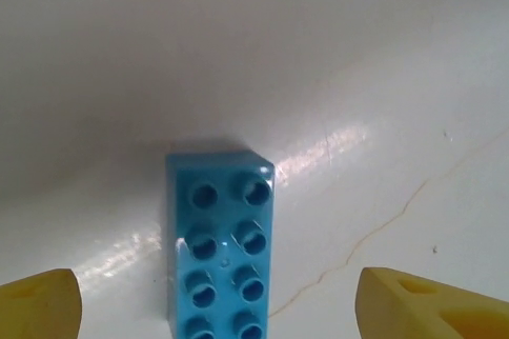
Question for the scene: gripper goes 0.77 in ahead in its facing direction — is the light-blue plastic brick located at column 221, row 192 still beyond it? Write 1 for yes and 0 for no.
1
